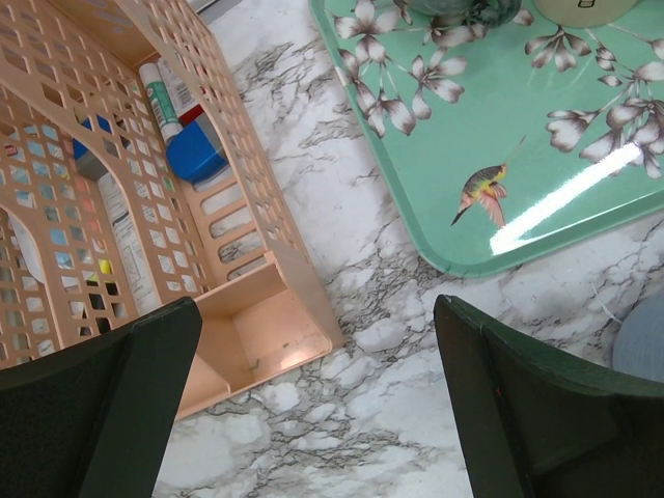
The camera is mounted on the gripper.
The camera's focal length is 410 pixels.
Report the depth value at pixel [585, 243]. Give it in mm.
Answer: It's about 287 millimeters away.
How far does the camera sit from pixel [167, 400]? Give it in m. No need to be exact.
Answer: 0.12 meters.
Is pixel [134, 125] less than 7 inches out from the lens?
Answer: No.
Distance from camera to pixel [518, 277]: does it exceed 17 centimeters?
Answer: Yes.
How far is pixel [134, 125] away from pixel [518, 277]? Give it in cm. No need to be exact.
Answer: It comes to 33 centimeters.
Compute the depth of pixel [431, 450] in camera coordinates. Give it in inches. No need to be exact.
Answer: 12 inches from the camera.
